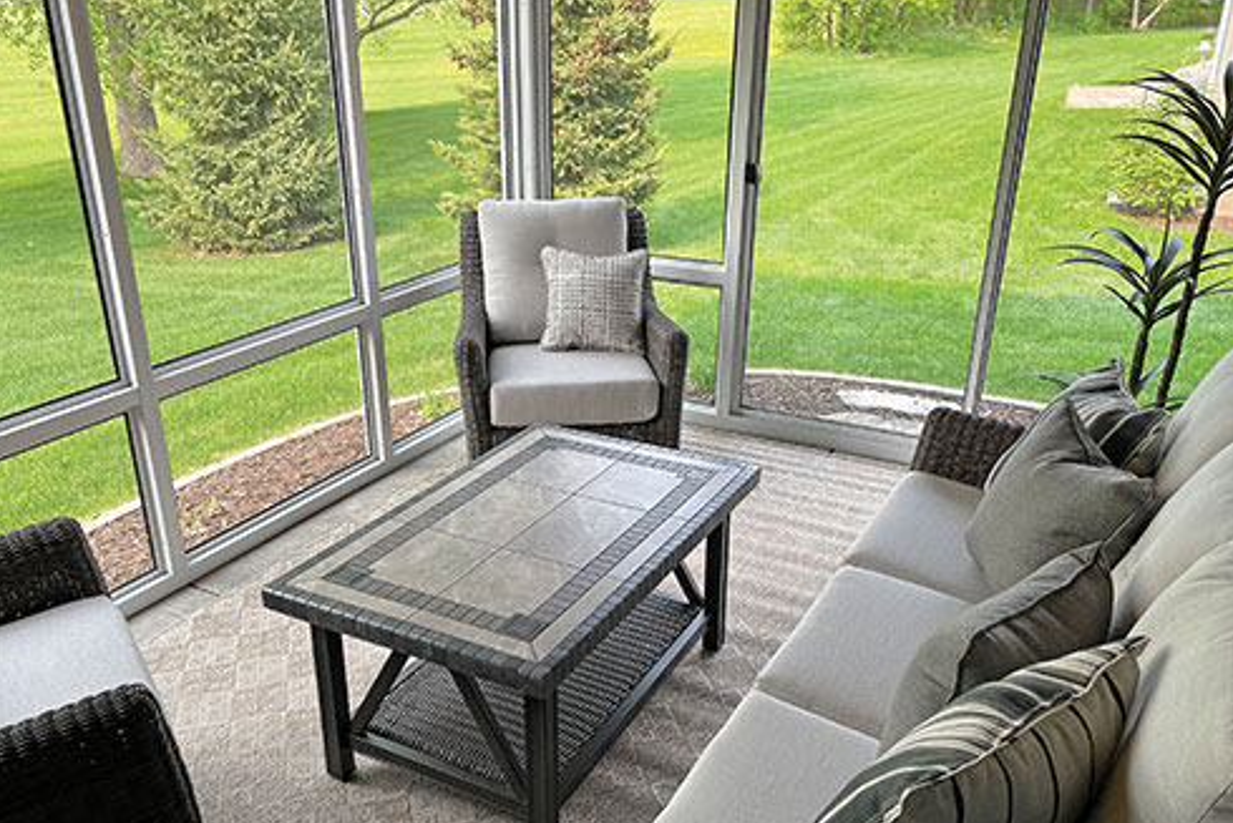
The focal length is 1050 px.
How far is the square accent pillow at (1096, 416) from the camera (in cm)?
208.8
